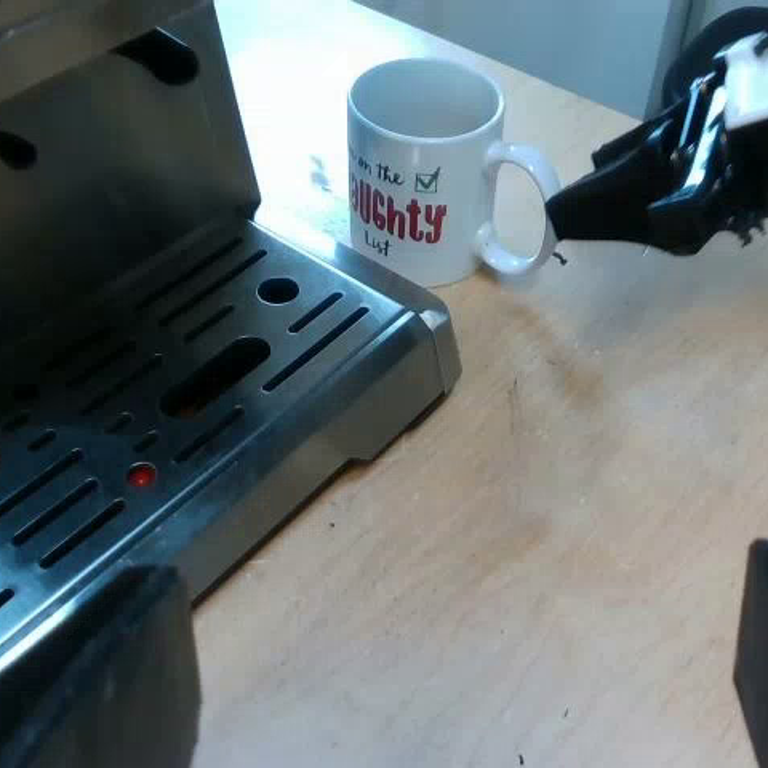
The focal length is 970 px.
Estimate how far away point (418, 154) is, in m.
0.47
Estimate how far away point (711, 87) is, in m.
0.41
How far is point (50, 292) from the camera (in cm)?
40.8
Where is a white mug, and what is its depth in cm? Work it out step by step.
Location: (424, 160)
Edge pixels: (452, 60), (452, 282)
Apparent size = 282 − 60 = 222 px
Actual size ≈ 11.7 cm
Depth = focal length × actual size ÷ apparent size = 970 × 11.7 ÷ 222 = 51.1 cm
